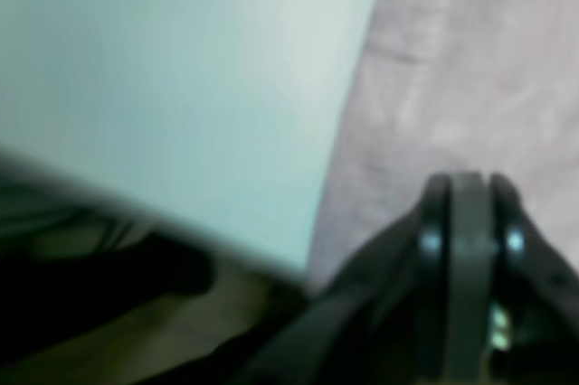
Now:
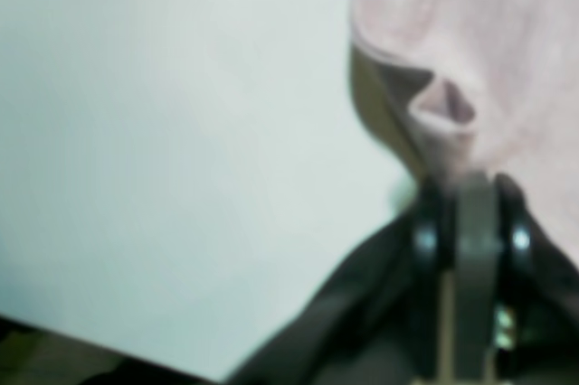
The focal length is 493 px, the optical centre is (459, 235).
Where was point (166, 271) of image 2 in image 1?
hidden
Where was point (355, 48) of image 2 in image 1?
moved
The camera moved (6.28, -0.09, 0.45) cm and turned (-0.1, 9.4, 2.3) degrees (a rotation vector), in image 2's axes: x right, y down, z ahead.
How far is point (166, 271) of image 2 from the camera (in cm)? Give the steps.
In image 1: hidden, so can't triangulate
Depth by eye ~ 12.3 cm
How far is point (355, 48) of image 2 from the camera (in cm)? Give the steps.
In image 1: it moved, so can't triangulate
Depth by eye ~ 11.4 cm
